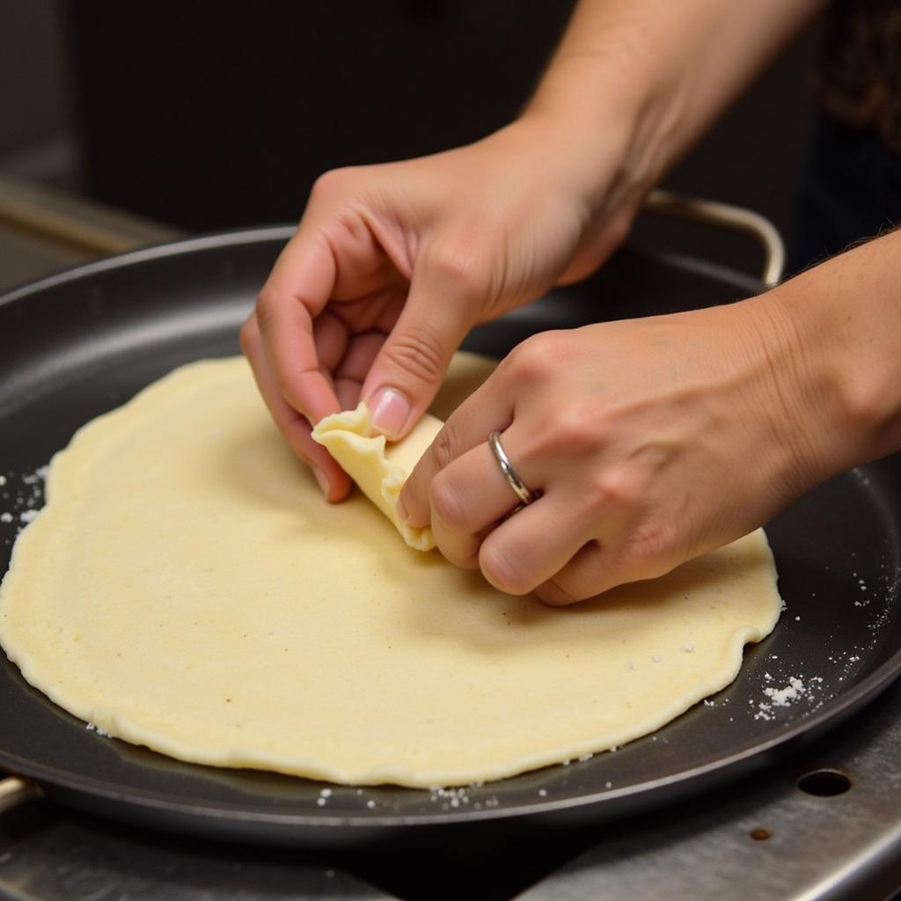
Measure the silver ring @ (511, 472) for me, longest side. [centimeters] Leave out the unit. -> 2.0
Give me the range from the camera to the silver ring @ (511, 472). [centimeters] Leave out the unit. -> 45.3
